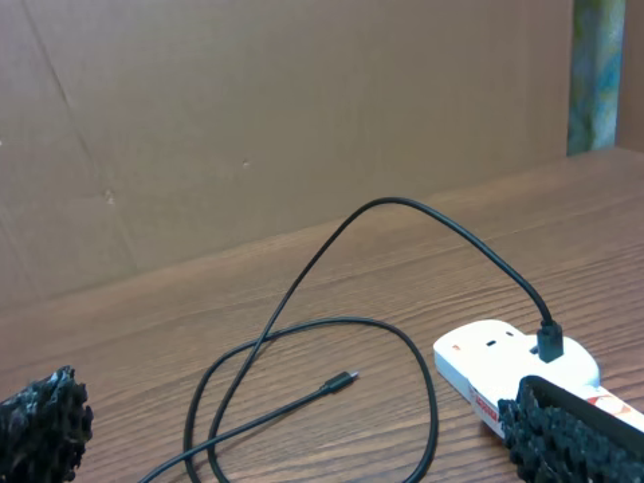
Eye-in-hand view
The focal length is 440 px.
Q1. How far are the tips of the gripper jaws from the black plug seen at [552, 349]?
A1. 0.223 m

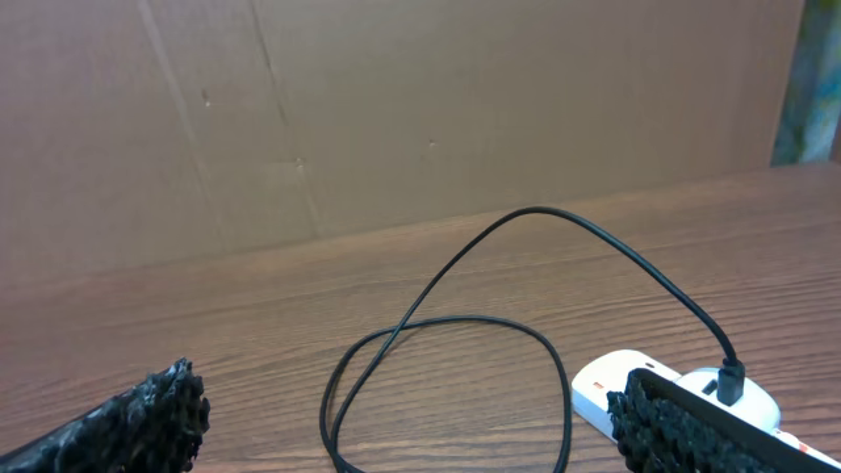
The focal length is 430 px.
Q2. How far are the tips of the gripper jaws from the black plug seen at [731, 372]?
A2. 0.206 m

